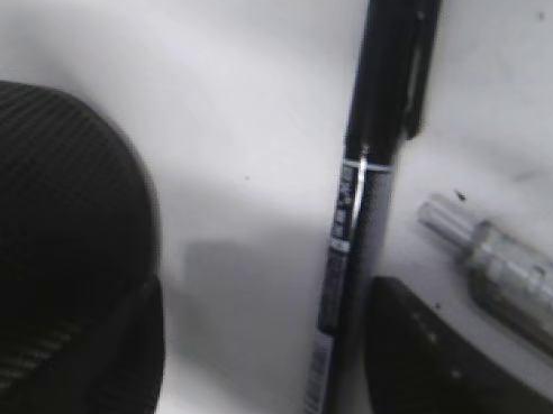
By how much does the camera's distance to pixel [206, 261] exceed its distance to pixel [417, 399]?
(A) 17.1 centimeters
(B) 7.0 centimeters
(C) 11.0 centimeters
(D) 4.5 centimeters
D
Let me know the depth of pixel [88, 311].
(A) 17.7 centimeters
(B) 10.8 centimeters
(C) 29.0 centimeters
B
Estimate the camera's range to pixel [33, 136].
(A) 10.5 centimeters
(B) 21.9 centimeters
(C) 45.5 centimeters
A
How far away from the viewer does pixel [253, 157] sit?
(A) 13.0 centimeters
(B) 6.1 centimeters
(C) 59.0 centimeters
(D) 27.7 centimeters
A
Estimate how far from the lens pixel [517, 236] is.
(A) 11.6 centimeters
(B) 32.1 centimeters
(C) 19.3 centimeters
A
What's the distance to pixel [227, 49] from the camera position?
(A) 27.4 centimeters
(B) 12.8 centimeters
B
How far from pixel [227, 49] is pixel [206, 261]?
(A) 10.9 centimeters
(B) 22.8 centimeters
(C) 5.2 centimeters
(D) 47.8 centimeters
C
